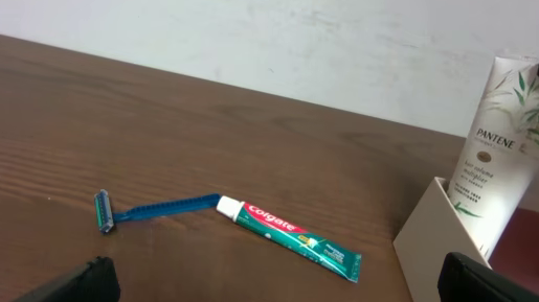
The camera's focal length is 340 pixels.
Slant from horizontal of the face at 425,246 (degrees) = 89
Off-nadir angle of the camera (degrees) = 58
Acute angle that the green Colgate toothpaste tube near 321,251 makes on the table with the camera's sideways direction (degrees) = 16
